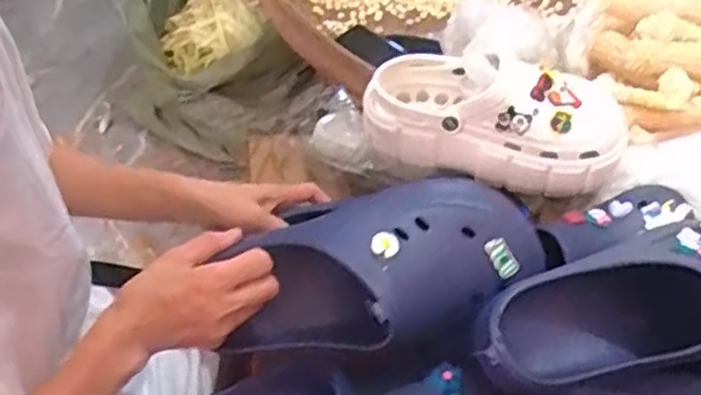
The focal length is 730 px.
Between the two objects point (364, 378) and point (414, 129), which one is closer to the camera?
point (364, 378)

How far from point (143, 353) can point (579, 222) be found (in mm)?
386

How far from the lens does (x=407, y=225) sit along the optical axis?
0.576 metres

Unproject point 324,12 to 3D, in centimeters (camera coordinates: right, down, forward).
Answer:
(-3.8, -26.4, 104.5)

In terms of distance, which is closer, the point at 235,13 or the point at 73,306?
the point at 73,306

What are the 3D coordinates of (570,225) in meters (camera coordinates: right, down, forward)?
(0.196, 0.025, 0.650)

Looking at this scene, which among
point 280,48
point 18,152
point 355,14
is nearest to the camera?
point 18,152

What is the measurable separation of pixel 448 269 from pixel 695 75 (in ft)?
1.242

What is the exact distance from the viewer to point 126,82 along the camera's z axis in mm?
2023

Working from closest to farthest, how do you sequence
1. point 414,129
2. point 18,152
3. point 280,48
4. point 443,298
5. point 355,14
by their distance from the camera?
point 18,152, point 443,298, point 414,129, point 355,14, point 280,48

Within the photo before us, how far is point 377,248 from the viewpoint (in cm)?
55.3

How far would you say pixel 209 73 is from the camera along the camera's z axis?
1.721m

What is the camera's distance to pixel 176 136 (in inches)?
74.64

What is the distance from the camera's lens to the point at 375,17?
1.056 m

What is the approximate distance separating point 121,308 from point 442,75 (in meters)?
0.387

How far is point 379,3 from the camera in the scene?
42.21 inches

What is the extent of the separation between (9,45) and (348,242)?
1.115 feet

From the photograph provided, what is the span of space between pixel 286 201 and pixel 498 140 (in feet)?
0.690

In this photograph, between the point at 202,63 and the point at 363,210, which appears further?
the point at 202,63

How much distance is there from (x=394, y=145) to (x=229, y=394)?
28.0cm

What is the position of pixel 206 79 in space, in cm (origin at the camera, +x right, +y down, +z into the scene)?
(-34.1, -27.9, 172.6)

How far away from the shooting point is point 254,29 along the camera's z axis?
182.8 cm

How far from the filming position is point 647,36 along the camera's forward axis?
0.764m
